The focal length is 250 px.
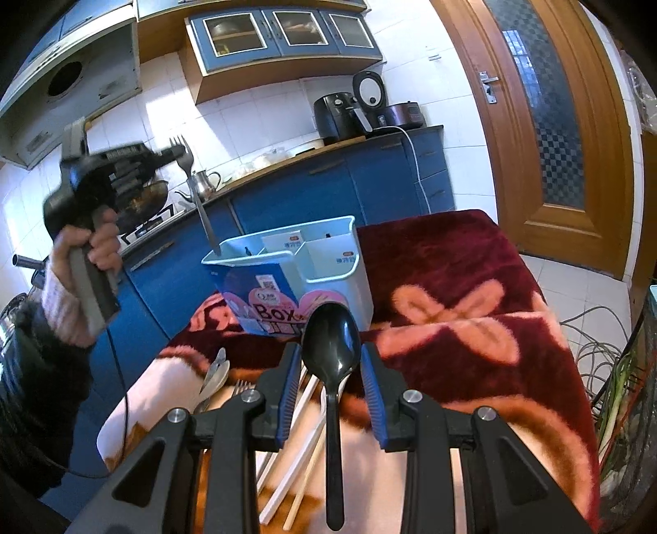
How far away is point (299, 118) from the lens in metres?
1.206

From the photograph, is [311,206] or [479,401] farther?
[311,206]

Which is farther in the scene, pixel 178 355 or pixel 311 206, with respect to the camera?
pixel 311 206

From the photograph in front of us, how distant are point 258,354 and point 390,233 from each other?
1.087 ft

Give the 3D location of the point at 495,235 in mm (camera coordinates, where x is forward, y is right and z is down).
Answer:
(321, 256, -77)

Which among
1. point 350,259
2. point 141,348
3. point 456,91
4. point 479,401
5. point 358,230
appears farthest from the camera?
point 456,91

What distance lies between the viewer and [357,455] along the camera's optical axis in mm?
150

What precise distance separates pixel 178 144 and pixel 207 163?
3.256ft

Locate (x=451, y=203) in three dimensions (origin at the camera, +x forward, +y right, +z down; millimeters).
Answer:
(1368, 758, -503)

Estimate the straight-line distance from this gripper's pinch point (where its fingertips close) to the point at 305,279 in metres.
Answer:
0.131

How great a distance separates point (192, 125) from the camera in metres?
0.915

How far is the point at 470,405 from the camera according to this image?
14.8 centimetres

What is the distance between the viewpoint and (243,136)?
1.078 metres

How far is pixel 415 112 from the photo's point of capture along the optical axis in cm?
108.9

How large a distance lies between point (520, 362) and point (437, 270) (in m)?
0.178

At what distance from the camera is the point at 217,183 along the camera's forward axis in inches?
39.64

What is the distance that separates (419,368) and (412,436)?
145 millimetres

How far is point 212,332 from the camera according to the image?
1.225 ft

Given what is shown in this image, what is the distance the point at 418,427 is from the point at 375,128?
135.9 cm

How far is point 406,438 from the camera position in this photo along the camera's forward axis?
64 millimetres

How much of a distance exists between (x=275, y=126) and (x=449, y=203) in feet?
3.641

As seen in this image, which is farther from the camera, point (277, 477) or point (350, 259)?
point (350, 259)

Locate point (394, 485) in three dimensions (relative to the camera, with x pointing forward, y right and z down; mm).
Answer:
(120, 42, 129)

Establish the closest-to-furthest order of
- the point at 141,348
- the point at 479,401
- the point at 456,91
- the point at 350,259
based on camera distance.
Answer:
the point at 479,401, the point at 350,259, the point at 141,348, the point at 456,91

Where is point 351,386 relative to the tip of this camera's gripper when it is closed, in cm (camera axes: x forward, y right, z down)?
(7.8, 1.8, 5.2)

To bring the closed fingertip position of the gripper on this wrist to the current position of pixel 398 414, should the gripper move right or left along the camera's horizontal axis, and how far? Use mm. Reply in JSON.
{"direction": "right", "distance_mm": 22}

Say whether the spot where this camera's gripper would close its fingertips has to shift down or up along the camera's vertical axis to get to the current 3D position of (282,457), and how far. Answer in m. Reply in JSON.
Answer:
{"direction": "down", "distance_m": 0.100}
